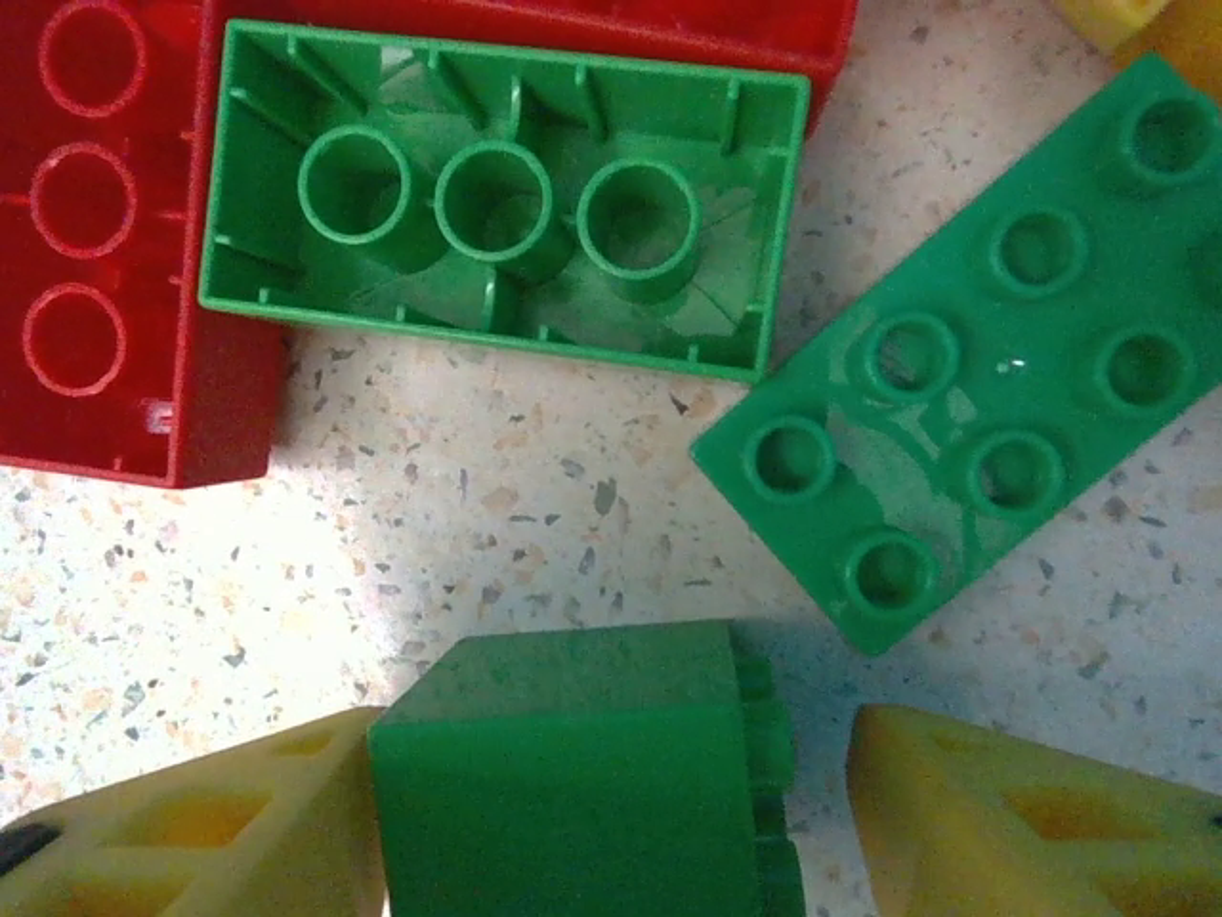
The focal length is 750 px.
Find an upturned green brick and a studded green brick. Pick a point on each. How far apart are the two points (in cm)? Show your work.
Upturned green brick: pixel (499, 209), depth ≈ 9.7 cm
Studded green brick: pixel (974, 421), depth ≈ 8.0 cm
Offset across the image ≈ 6.1 cm
Depth offset = 9.7 - 8.0 = 1.7 cm
Total distance = √(offset across the image² + depth offset²) = √(6.1² + 1.7²) = 6.3 cm
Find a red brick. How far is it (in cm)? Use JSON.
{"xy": [94, 251], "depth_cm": 8.6}
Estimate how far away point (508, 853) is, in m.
0.074
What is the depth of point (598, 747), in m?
0.073
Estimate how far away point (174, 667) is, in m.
0.111
